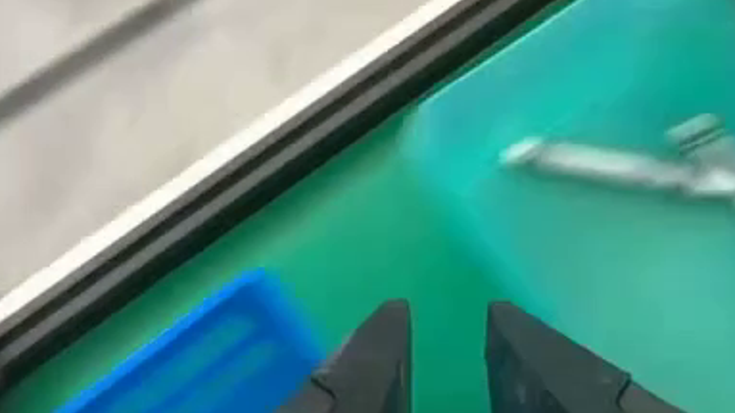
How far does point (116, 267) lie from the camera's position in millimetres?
279

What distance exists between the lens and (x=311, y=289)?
27.2 centimetres

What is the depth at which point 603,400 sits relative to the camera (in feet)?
0.222

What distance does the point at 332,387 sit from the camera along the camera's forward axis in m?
0.072

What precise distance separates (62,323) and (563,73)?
0.787 ft

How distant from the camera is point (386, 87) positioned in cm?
29.0

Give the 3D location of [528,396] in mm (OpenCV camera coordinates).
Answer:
(21, 24, 79)

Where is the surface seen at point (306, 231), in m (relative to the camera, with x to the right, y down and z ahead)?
(-0.028, 0.011, 0.284)

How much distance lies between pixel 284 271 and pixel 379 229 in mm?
46

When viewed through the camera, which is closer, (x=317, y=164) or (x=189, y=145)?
(x=317, y=164)

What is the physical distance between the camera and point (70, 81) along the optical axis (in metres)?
1.491

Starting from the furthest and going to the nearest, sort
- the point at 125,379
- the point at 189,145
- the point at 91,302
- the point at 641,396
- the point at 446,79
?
the point at 189,145
the point at 446,79
the point at 91,302
the point at 125,379
the point at 641,396

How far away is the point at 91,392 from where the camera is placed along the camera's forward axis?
0.211 meters

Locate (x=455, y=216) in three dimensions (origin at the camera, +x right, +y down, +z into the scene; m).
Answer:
(0.039, 0.004, 0.272)

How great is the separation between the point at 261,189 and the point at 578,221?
0.140 meters

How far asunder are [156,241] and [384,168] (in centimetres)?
10.8

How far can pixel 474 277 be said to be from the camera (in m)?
0.260

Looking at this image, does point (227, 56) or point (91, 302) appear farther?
point (227, 56)

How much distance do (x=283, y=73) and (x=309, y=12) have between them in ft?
0.576

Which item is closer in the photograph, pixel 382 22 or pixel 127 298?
pixel 127 298

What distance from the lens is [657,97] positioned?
274mm

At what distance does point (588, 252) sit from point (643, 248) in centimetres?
2.2

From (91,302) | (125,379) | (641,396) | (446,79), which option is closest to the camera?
(641,396)
